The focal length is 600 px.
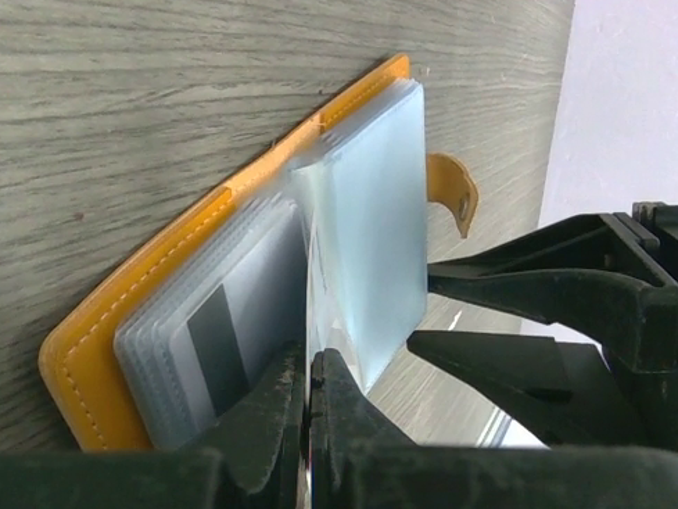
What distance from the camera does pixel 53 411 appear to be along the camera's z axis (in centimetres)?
10.2

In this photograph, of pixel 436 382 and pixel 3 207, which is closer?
pixel 3 207

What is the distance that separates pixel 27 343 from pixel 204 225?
4.4 cm

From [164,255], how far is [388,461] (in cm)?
9.2

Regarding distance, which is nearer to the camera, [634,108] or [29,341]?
[29,341]

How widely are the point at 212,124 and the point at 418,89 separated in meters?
0.086

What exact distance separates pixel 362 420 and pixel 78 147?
0.211ft

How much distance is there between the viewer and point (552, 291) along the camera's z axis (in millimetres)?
193

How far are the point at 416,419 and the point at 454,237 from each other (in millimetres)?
100

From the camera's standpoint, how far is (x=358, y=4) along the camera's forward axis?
0.179 m

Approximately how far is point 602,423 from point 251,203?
133 mm

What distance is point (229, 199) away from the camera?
13.4 centimetres

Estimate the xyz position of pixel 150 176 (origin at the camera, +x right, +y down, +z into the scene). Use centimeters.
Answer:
(-3.6, -1.5, 11.4)

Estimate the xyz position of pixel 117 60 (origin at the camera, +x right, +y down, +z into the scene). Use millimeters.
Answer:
(-38, -33, 103)

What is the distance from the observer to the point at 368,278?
18.5cm

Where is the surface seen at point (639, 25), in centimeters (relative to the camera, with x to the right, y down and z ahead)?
(26.2, -19.9, 54.0)

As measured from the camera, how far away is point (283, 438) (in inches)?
3.31

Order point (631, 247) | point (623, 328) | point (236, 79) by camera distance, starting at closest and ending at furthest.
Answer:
point (236, 79)
point (623, 328)
point (631, 247)

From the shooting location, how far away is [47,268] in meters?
0.096

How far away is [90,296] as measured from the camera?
103 mm

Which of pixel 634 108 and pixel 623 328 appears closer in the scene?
pixel 623 328

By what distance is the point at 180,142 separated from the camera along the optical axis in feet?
0.396

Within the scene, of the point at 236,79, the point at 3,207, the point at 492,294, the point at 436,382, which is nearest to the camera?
the point at 3,207
